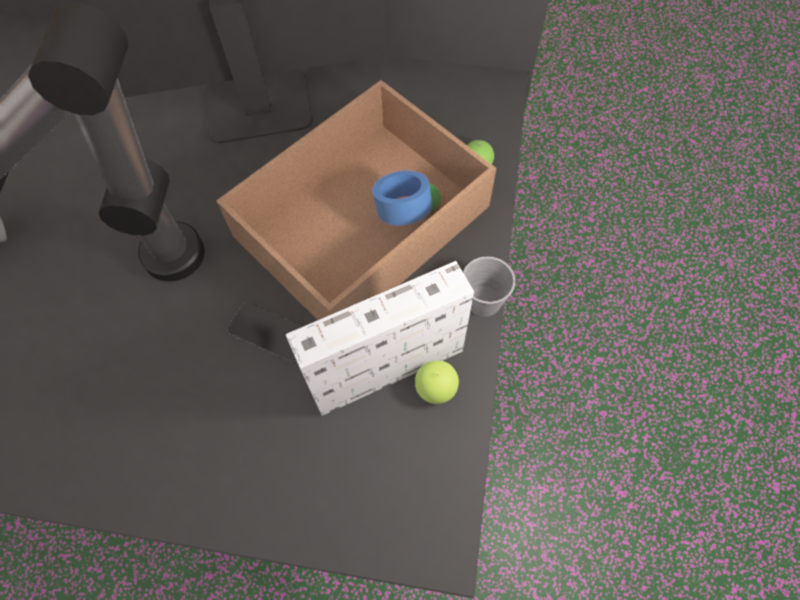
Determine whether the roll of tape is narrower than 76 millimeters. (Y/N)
N
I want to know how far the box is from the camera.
The depth is 902 millimeters.
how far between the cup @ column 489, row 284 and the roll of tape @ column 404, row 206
I'd say 212 millimeters.
